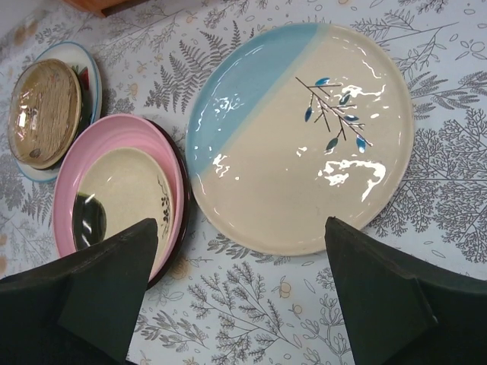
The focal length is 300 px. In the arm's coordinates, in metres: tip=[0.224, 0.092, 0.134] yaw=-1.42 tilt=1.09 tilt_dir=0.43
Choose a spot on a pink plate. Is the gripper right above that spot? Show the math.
Pink plate: at (117, 131)
Going straight down, the gripper lands at: (309, 226)
Error right in the picture ≈ -0.207 m
Error up in the picture ≈ 0.107 m
Picture right, in the arm's axes = (cos(yaw), sin(yaw)) = (cos(-1.42), sin(-1.42)) = (0.150, -0.989)
Picture up, in the arm's axes = (-sin(yaw), cos(yaw)) = (0.989, 0.150)
Move = error right * picture right + error up * picture up = -0.207 * (0.150, -0.989) + 0.107 * (0.989, 0.150) = (0.075, 0.221) m
New position = tip + move = (0.224, 0.092) + (0.075, 0.221) = (0.299, 0.313) m
Distance to move = sqrt(0.075^2 + 0.221^2) = 0.233 m
Lined up (within 0.02 m)? 0.233 >= 0.02, so no
